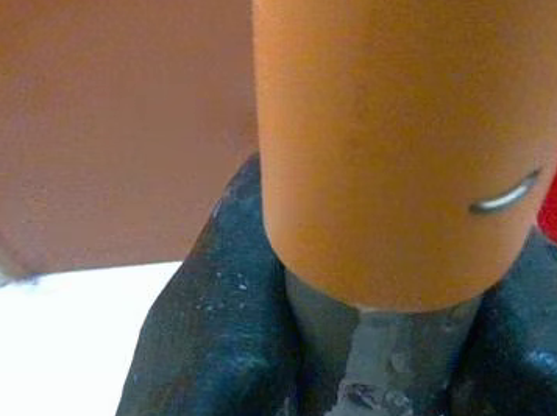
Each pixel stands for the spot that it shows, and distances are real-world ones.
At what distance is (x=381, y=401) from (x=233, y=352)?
20mm

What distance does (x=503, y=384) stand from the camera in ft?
0.21

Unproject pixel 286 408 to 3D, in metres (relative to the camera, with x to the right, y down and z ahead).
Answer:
(0.001, 0.020, 0.066)

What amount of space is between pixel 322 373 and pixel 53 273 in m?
1.02

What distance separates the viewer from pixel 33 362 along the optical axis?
963mm

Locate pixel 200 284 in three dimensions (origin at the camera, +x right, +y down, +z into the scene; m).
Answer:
(-0.008, 0.008, 0.066)

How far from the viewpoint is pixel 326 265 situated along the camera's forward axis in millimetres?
58

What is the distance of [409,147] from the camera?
0.181ft

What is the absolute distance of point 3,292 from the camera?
1.05 meters

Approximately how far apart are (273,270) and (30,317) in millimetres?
1032

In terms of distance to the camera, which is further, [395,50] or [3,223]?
[3,223]

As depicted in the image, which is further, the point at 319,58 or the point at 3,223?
the point at 3,223

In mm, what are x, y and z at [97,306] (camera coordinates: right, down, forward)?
(-274, 148, 999)

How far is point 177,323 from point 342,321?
0.02m

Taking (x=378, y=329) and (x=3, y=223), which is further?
(x=3, y=223)

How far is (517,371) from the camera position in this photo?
0.06 meters

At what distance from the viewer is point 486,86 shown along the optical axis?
0.167 feet

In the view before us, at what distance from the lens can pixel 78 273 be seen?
1044 mm

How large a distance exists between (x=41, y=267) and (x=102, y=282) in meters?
0.10

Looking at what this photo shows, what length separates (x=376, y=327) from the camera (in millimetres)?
62

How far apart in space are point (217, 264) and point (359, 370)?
1.8 centimetres
